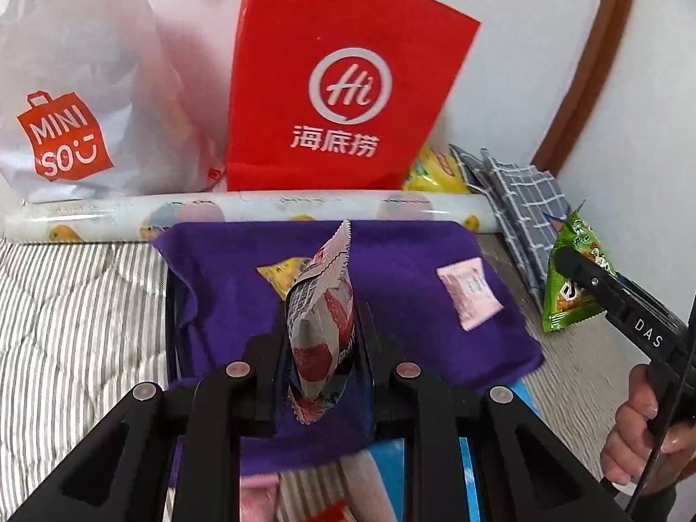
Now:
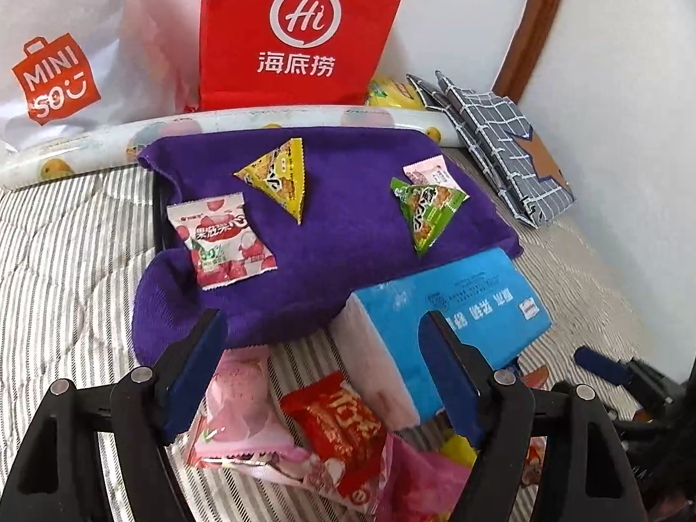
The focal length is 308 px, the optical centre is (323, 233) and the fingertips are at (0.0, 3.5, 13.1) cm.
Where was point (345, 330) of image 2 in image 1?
[355, 465]
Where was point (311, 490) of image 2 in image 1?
out of view
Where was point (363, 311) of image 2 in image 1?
[371, 458]
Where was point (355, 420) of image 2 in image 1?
out of view
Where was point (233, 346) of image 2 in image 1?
[244, 473]
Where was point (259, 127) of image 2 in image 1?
[288, 219]
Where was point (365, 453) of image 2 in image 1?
out of view
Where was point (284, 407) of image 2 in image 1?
out of view
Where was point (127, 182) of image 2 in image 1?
[140, 262]
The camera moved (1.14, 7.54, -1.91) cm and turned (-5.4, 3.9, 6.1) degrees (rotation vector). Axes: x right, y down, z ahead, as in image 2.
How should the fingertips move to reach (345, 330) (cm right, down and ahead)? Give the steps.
In image 1: (355, 465)
Lens distortion: too large to triangulate
Estimated depth: about 19.4 cm
Right of the camera: about 1.4 cm
Down from the camera: about 6.3 cm
Offset = (right, down, depth) - fingertips = (1.4, 6.3, 19.4) - (0.0, 3.5, 13.1) = (1.4, 2.8, 6.3) cm
Between the fingers? no
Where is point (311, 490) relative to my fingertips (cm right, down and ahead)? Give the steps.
In image 1: out of view, so can't triangulate
Estimated depth: about 12.6 cm
Right of the camera: about -0.7 cm
Down from the camera: about 14.2 cm
Offset = (right, down, depth) - fingertips = (-0.7, 14.2, 12.6) - (0.0, 3.5, 13.1) = (-0.7, 10.7, -0.5) cm
Between the fingers? no
